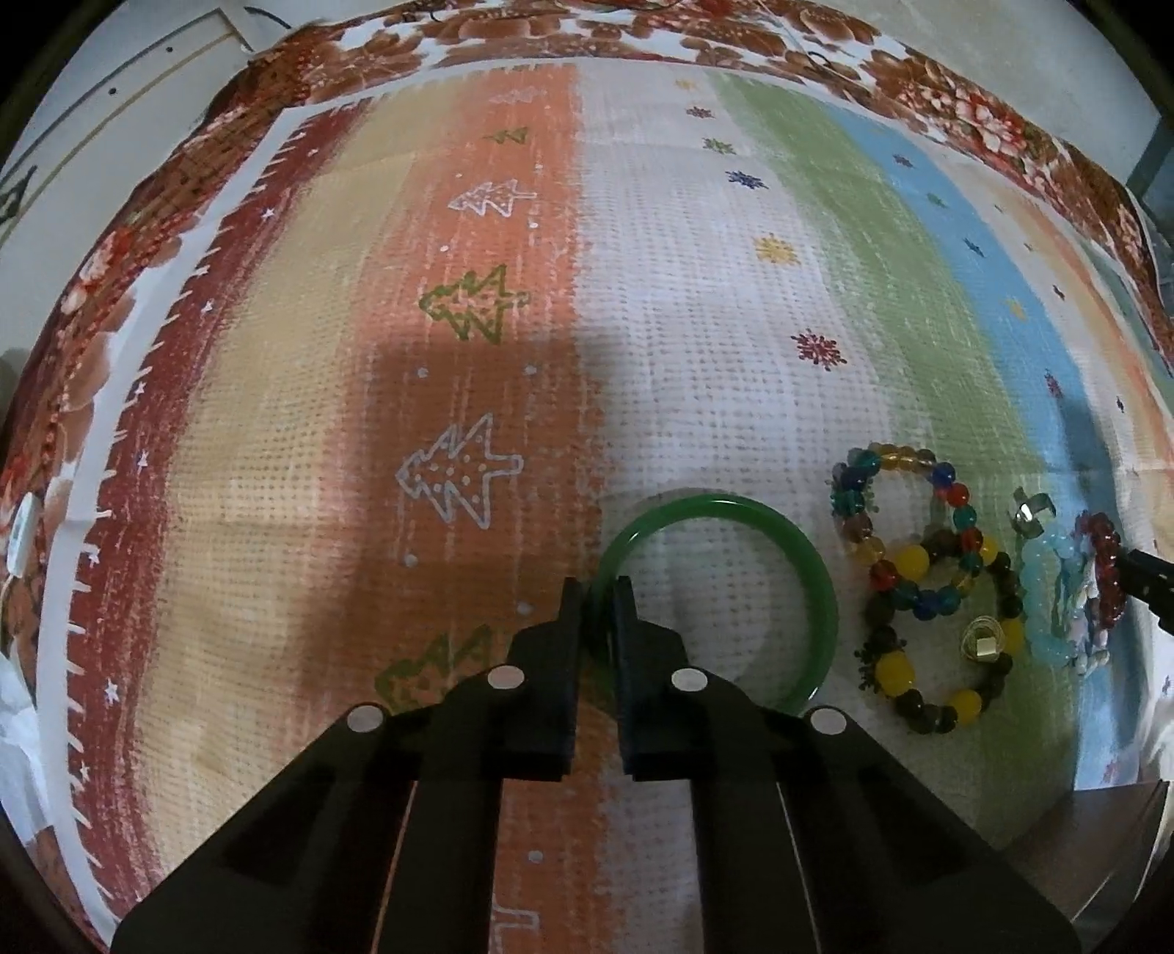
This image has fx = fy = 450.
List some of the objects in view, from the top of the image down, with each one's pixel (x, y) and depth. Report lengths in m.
- colorful beaded bracelet: [900, 575], 0.117 m
- colorful beaded bracelet: [886, 668], 0.109 m

